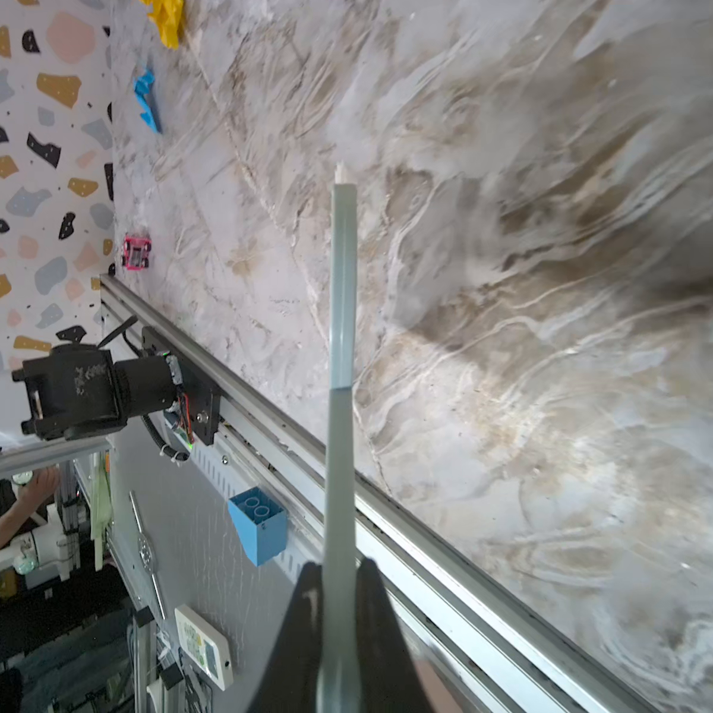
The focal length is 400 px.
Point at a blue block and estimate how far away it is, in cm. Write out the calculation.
Location: (258, 516)
Edges: (248, 490), (275, 555)
Apparent size = sqrt((275 - 248)**2 + (555 - 490)**2) = 70 px
Real size ~ 6.1 cm
Depth = focal length * real size / apparent size = 400 * 6.1 / 70 = 34.9 cm
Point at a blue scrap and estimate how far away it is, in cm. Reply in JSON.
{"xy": [143, 82], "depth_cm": 45.4}
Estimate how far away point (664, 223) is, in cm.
15.5
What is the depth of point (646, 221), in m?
0.159
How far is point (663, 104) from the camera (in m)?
0.151
